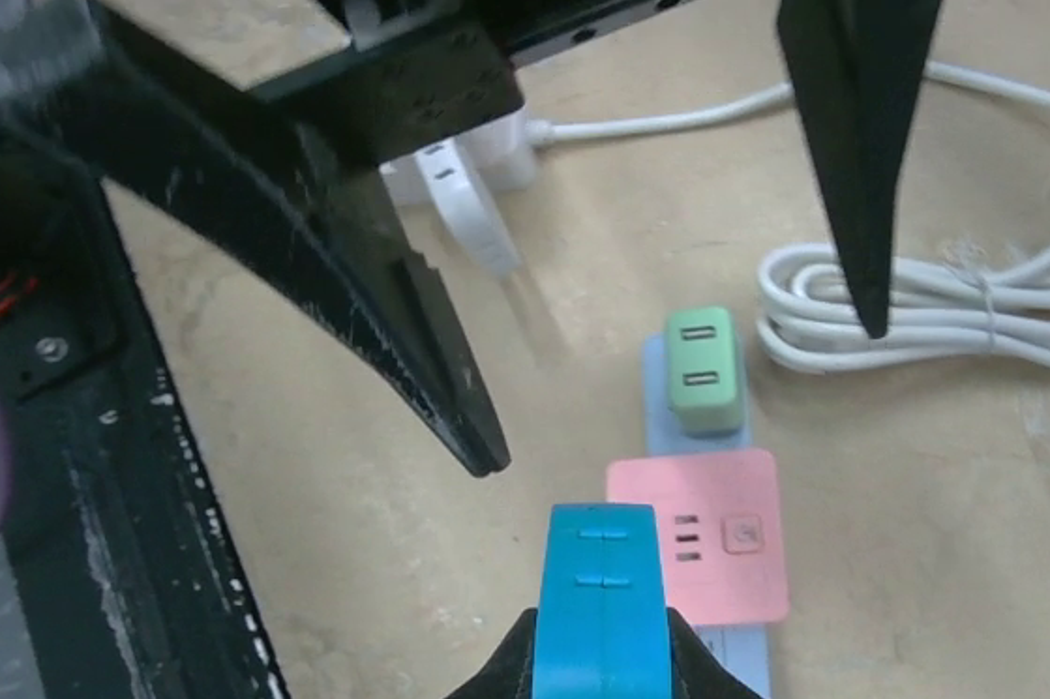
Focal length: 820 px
Input: Which has less clearance from the photo's top edge, the pink block seen at (713,499) or the green USB charger plug?
Output: The green USB charger plug.
Input: With 12 o'clock as straight ahead, which is closer to the direction of the green USB charger plug for a viewer in front of the camera looking back at it: 9 o'clock or 3 o'clock?
Output: 9 o'clock.
Input: If a grasp were aimed at the exact centre of this view, on which side of the gripper would the green USB charger plug be, right or left?
Output: Right.
